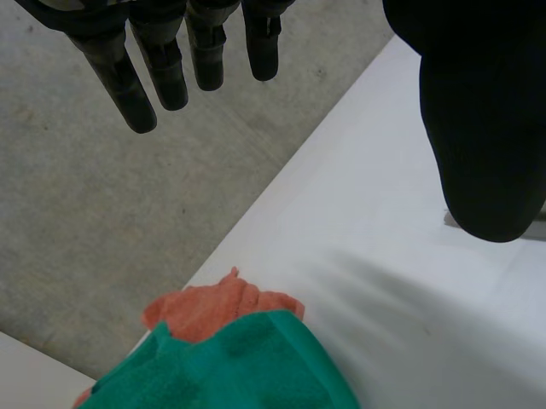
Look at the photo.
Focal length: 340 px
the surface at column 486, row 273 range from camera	22.0 cm
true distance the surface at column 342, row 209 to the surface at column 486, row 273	20.3 cm
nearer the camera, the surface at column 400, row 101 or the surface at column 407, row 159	the surface at column 407, row 159
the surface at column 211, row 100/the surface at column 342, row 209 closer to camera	the surface at column 342, row 209
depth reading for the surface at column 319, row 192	49.3 cm
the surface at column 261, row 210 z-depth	64.5 cm
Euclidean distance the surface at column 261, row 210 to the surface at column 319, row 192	18.0 cm
